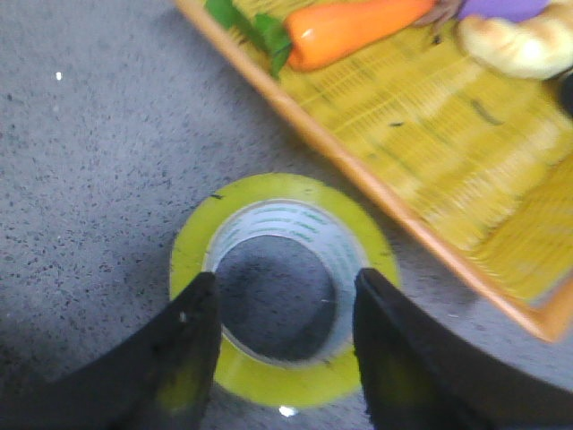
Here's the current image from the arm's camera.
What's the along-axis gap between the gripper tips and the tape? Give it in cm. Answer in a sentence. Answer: Along the gripper's pointing direction, the tape lies ahead of the fingertips by 12.5 centimeters.
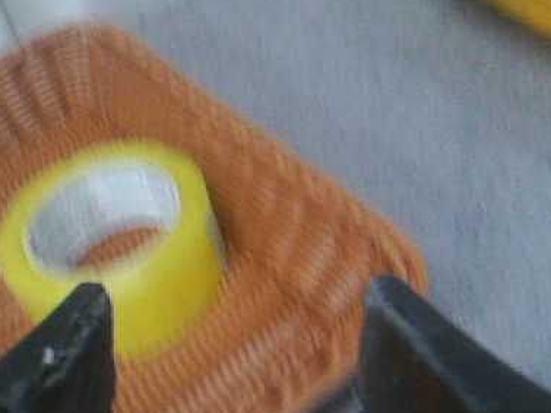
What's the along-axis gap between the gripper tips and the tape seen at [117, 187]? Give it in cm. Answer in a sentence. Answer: Along the gripper's pointing direction, the tape lies ahead of the fingertips by 26.7 centimeters.
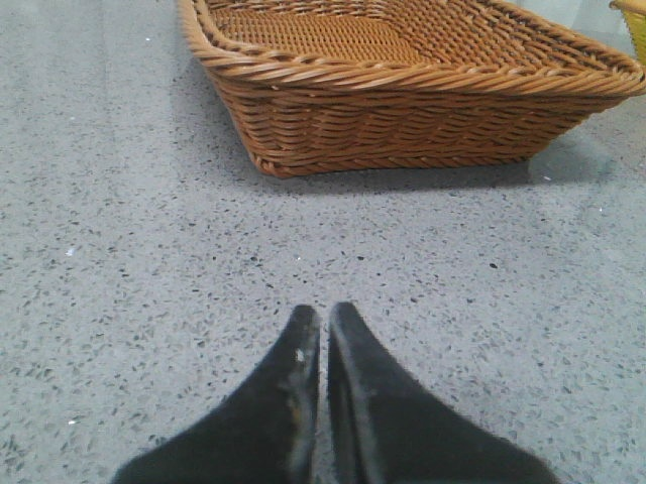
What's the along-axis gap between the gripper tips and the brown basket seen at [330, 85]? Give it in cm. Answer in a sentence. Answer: Along the gripper's pointing direction, the brown basket seen at [330, 85] lies ahead of the fingertips by 10.5 centimeters.
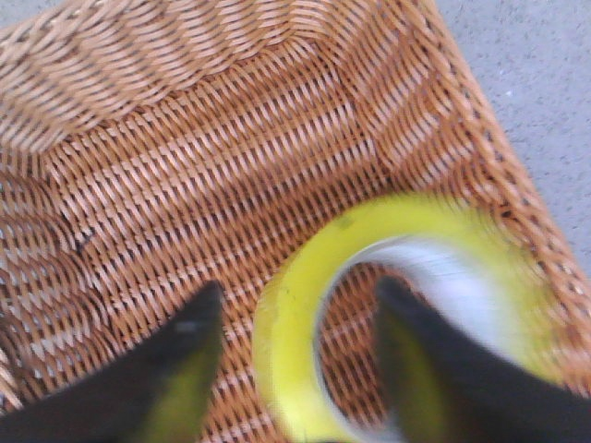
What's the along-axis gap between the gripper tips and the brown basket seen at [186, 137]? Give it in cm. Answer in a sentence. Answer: Along the gripper's pointing direction, the brown basket lies ahead of the fingertips by 14.5 centimeters.
